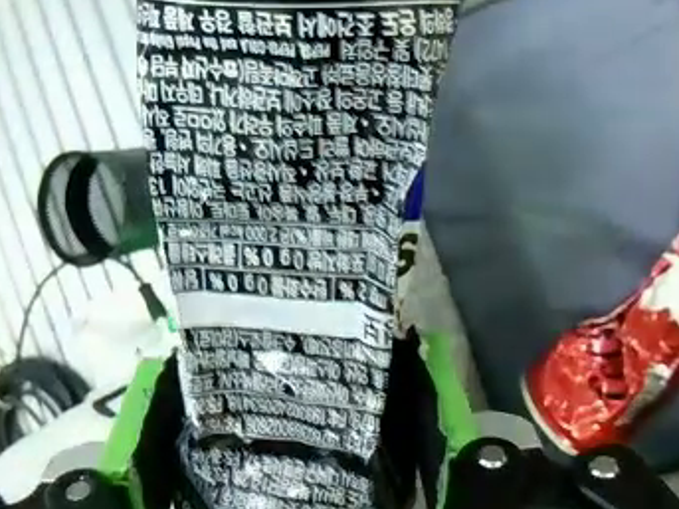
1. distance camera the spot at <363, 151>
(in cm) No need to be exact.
10
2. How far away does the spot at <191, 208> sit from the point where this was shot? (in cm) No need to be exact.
11
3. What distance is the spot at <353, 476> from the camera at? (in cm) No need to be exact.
13
